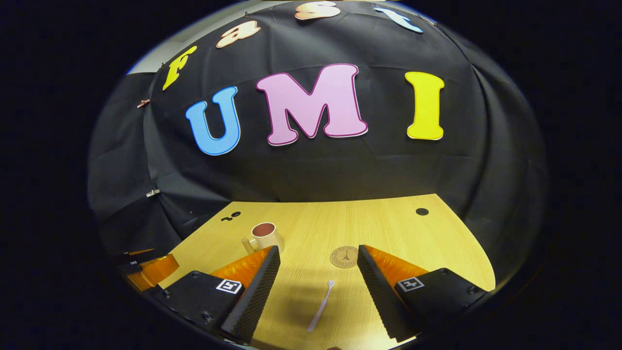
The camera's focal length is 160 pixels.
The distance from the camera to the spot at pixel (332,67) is 39.4 centimeters.
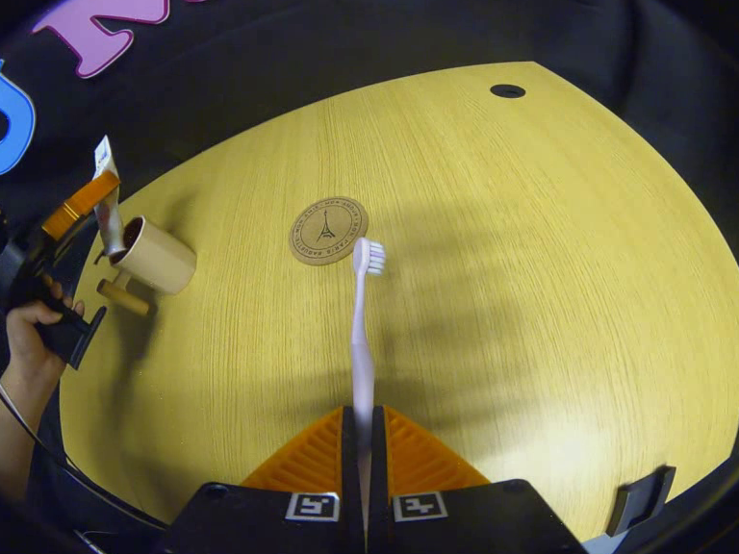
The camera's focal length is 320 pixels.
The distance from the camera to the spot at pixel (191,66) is 30.8 centimeters.
